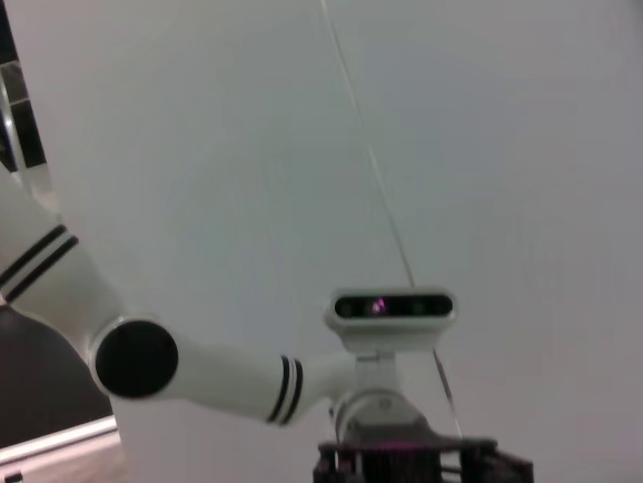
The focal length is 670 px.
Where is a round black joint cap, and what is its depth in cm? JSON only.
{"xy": [138, 354], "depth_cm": 50.6}
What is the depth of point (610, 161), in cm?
91.4
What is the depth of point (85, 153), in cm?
92.2
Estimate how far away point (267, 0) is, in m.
0.94
